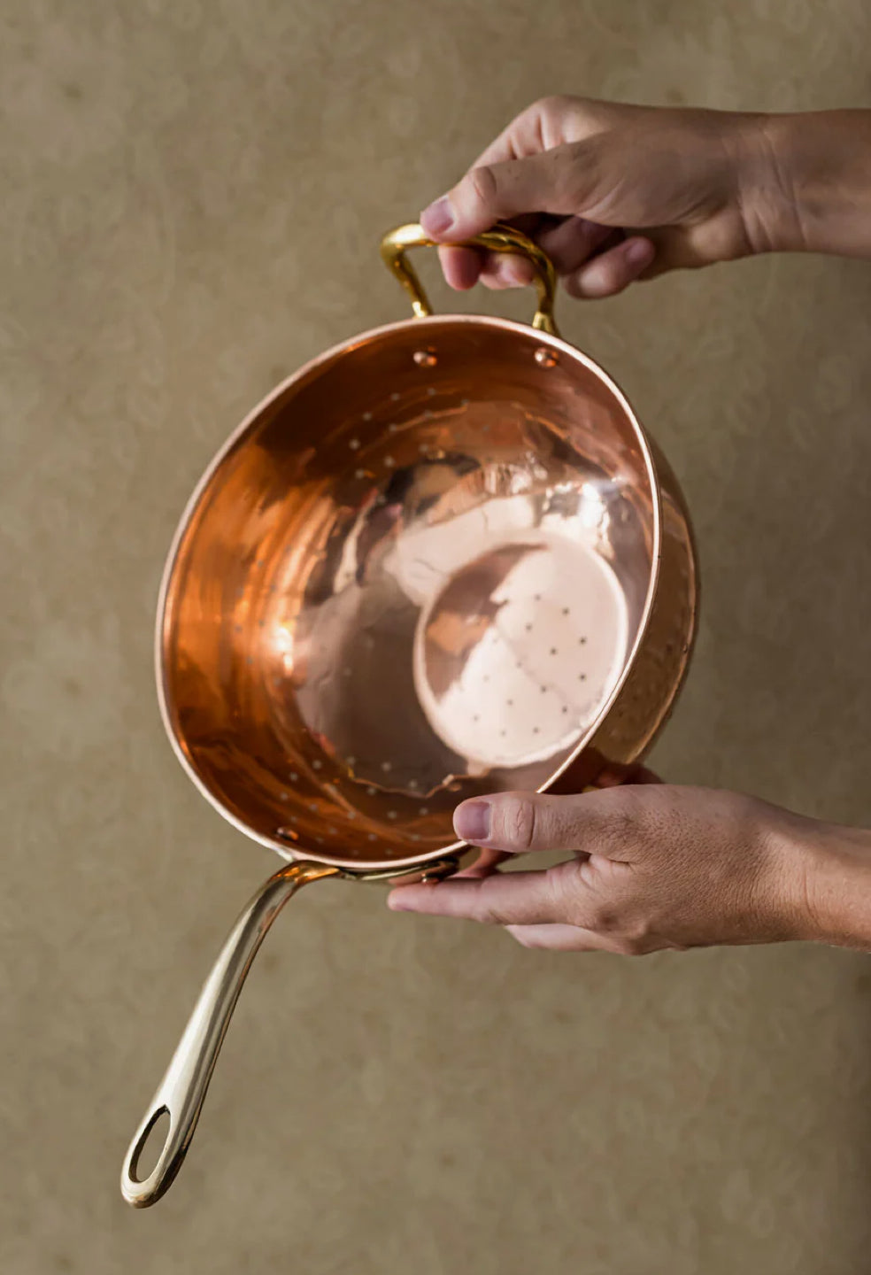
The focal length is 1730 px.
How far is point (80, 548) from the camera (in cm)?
81.5
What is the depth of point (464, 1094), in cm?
80.5
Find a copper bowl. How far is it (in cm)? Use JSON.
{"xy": [412, 608], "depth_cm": 77.4}
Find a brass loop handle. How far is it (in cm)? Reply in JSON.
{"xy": [483, 241], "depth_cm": 69.0}
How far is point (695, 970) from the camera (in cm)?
81.5
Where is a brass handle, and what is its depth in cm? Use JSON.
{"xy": [208, 1037], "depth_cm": 58.4}
